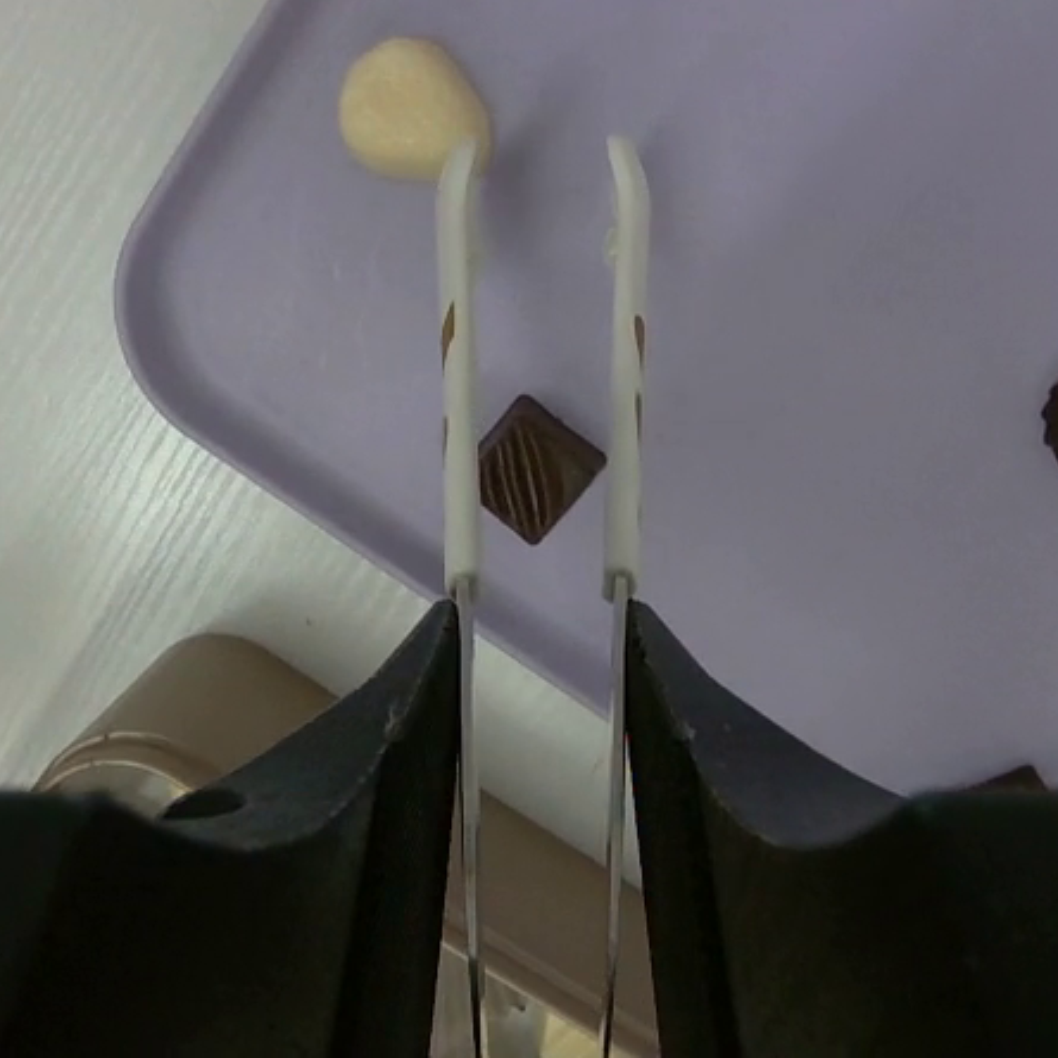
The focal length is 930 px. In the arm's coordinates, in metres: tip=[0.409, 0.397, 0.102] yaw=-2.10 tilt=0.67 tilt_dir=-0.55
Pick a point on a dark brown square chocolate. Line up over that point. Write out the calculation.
Dark brown square chocolate: at (538, 464)
Spot straight below the gripper: (537, 523)
Offset right in the picture ≈ 0.000 m
Offset up in the picture ≈ 0.014 m
Picture right, in the arm's axes = (cos(yaw), sin(yaw)) = (cos(-2.10), sin(-2.10)) = (-0.505, -0.863)
Picture up, in the arm's axes = (-sin(yaw), cos(yaw)) = (0.863, -0.505)
Move = offset right × picture right + offset up × picture up = 0.000 × (-0.505, -0.863) + 0.014 × (0.863, -0.505) = (0.012, -0.007) m
Goal = tip + move = (0.409, 0.397) + (0.012, -0.007) = (0.421, 0.390) m
Length of the move = √(0.012² + (-0.007)²) = 0.014 m
Lined up before moving (within 0.02 m)? 0.014 < 0.02, so yes
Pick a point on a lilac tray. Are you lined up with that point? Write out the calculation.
Lilac tray: at (966, 155)
Spot straight below the gripper: (537, 523)
Offset right in the picture ≈ 0.099 m
Offset up in the picture ≈ 0.084 m
Picture right, in the arm's axes = (cos(yaw), sin(yaw)) = (cos(-2.10), sin(-2.10)) = (-0.505, -0.863)
Picture up, in the arm's axes = (-sin(yaw), cos(yaw)) = (0.863, -0.505)
Move = offset right × picture right + offset up × picture up = 0.099 × (-0.505, -0.863) + 0.084 × (0.863, -0.505) = (0.022, -0.128) m
Goal = tip + move = (0.409, 0.397) + (0.022, -0.128) = (0.431, 0.269) m
Length of the move = √(0.022² + (-0.128)²) = 0.130 m
Lined up (within 0.02 m)? 0.130 ≥ 0.02, so no
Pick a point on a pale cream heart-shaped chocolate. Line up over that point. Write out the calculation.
Pale cream heart-shaped chocolate: at (410, 105)
Spot straight below the gripper: (537, 523)
Offset right in the picture ≈ -0.026 m
Offset up in the picture ≈ 0.092 m
Picture right, in the arm's axes = (cos(yaw), sin(yaw)) = (cos(-2.10), sin(-2.10)) = (-0.505, -0.863)
Picture up, in the arm's axes = (-sin(yaw), cos(yaw)) = (0.863, -0.505)
Move = offset right × picture right + offset up × picture up = -0.026 × (-0.505, -0.863) + 0.092 × (0.863, -0.505) = (0.093, -0.024) m
Goal = tip + move = (0.409, 0.397) + (0.093, -0.024) = (0.502, 0.373) m
Length of the move = √(0.093² + (-0.024)²) = 0.096 m
Lined up before moving (within 0.02 m)? 0.096 ≥ 0.02, so no
